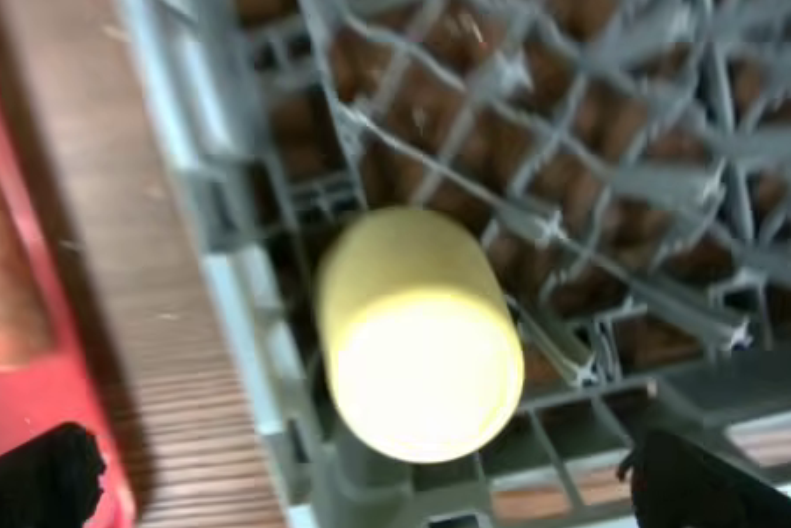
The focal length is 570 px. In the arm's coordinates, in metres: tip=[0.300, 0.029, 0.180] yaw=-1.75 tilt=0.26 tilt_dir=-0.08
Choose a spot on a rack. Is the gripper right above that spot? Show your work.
Rack: at (788, 141)
Going straight down, the gripper lands at: (368, 327)
Offset right in the image ≈ 0.186 m
Offset up in the image ≈ 0.054 m
Image right, in the arm's axes = (cos(yaw), sin(yaw)) = (cos(-1.75), sin(-1.75)) = (-0.178, -0.984)
Image up, in the arm's axes = (-sin(yaw), cos(yaw)) = (0.984, -0.178)
Move = offset right × image right + offset up × image up = 0.186 × (-0.178, -0.984) + 0.054 × (0.984, -0.178) = (0.020, -0.193) m
Target = tip + move = (0.300, 0.029) + (0.020, -0.193) = (0.320, -0.164) m
Length of the move = √(0.020² + (-0.193)²) = 0.194 m
Lined up (within 0.02 m)? 0.194 ≥ 0.02, so no
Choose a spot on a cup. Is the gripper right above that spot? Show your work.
Cup: at (420, 337)
Going straight down, the gripper lands at: (368, 327)
Offset right in the image ≈ 0.015 m
Offset up in the image ≈ -0.002 m
Image right, in the arm's axes = (cos(yaw), sin(yaw)) = (cos(-1.75), sin(-1.75)) = (-0.178, -0.984)
Image up, in the arm's axes = (-sin(yaw), cos(yaw)) = (0.984, -0.178)
Move = offset right × image right + offset up × image up = 0.015 × (-0.178, -0.984) + (-0.002) × (0.984, -0.178) = (-0.005, -0.014) m
Target = tip + move = (0.300, 0.029) + (-0.005, -0.014) = (0.295, 0.015) m
Length of the move = √((-0.005)² + (-0.014)²) = 0.015 m
Lined up (within 0.02 m)? 0.015 < 0.02, so yes
